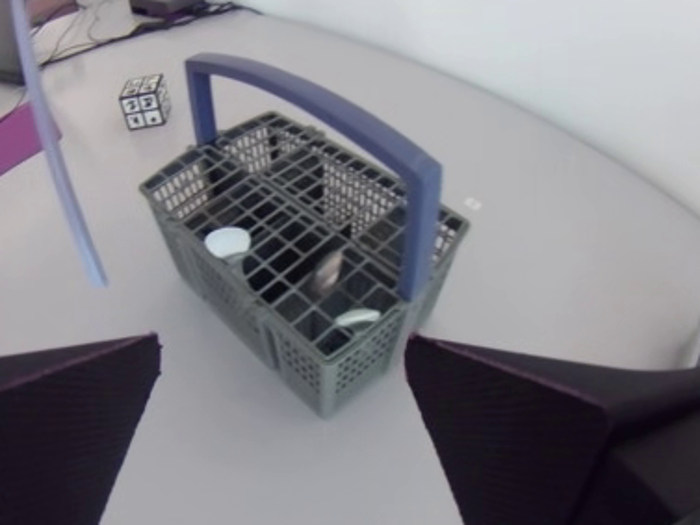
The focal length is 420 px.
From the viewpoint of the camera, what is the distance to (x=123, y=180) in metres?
0.485

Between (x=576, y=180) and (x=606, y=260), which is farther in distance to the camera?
(x=576, y=180)

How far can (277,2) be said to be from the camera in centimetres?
84.0

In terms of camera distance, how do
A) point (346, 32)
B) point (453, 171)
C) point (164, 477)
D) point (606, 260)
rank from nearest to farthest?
point (164, 477)
point (606, 260)
point (453, 171)
point (346, 32)

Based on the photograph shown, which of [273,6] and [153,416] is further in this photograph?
[273,6]

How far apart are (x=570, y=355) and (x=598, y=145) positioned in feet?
1.297

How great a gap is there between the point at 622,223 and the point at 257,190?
462 millimetres

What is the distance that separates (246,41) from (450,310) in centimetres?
69.2

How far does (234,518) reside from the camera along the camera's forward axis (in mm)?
263

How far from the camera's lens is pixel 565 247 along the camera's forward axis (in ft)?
1.446

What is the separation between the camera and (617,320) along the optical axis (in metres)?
0.383

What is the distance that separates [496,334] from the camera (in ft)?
1.219

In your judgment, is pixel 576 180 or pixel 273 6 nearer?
pixel 576 180

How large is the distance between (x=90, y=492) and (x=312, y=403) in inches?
9.99

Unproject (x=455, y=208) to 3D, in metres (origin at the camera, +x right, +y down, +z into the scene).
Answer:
(0.122, -0.060, 0.471)

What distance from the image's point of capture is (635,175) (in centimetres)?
53.8

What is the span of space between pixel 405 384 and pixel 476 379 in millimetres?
276

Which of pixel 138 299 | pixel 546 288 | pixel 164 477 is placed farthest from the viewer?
pixel 546 288

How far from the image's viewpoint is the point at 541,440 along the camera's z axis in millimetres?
57

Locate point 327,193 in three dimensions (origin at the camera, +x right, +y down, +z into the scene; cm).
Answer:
(-1.6, -5.1, 31.3)

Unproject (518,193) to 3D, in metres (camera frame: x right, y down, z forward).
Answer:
(0.212, -0.081, 0.492)

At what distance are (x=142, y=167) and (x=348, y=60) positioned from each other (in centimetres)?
41.9

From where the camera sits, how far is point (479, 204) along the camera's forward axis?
476 mm
